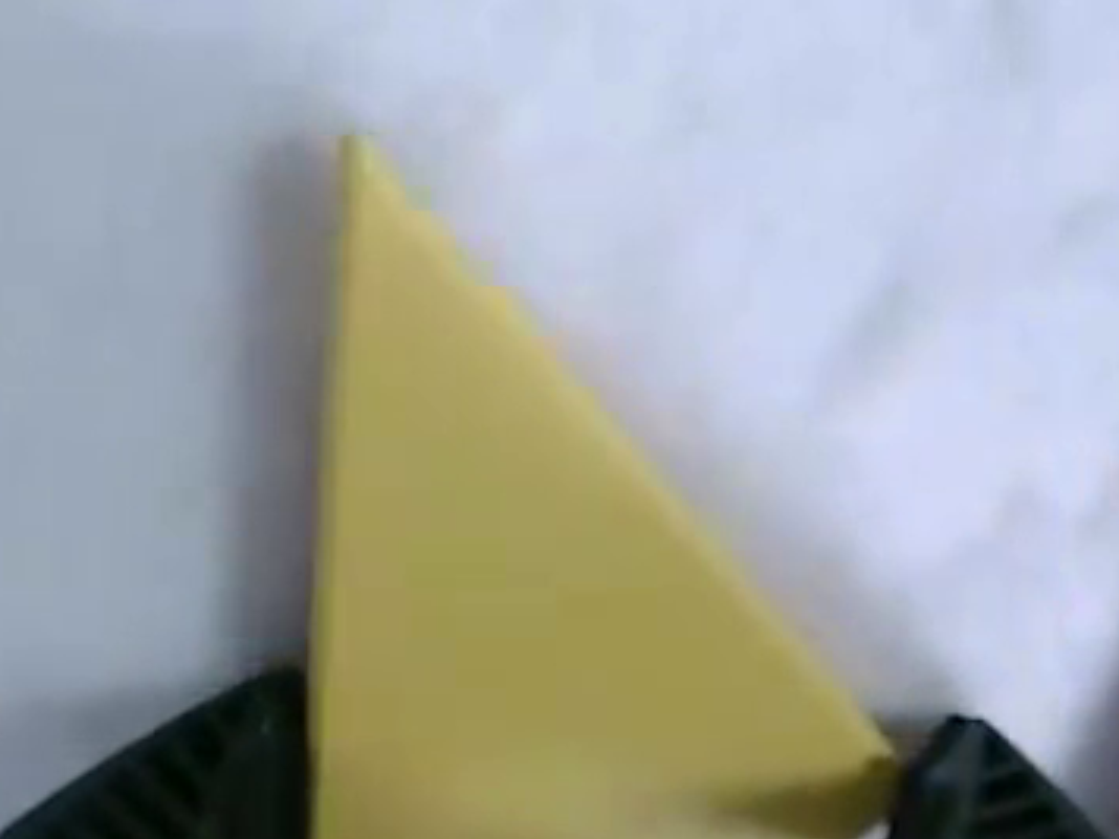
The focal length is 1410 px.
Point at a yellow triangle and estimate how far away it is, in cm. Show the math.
Pixel: (583, 752)
Endpoints: (311, 679), (854, 709)
Apparent size = √((854 − 311)² + (709 − 679)²) = 544 px
True size ≈ 4.5 cm
Distance = focal length × true size / apparent size = 1410 × 4.5 / 544 = 11.7 cm
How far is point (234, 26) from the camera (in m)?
0.104
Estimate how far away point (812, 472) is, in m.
0.117
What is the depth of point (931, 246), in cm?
10.9
